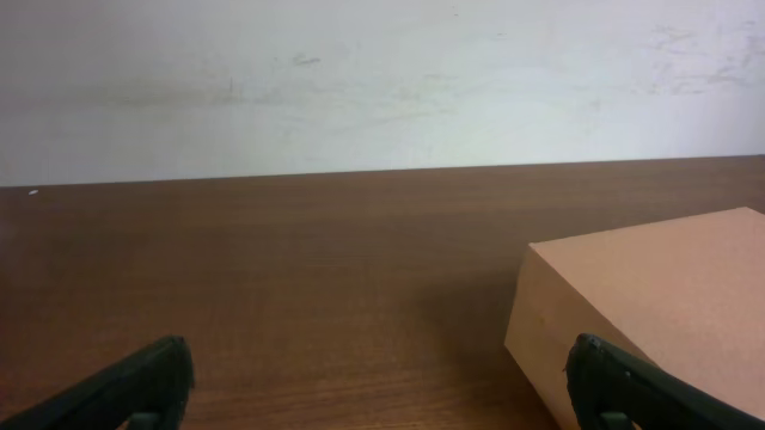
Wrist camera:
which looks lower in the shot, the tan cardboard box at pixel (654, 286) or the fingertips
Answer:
the fingertips
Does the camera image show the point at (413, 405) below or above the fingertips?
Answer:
below
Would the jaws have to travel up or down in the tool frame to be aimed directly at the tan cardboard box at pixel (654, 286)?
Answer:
down
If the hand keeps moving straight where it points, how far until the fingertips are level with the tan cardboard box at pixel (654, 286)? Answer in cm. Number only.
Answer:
12.0
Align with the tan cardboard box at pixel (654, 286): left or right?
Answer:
right
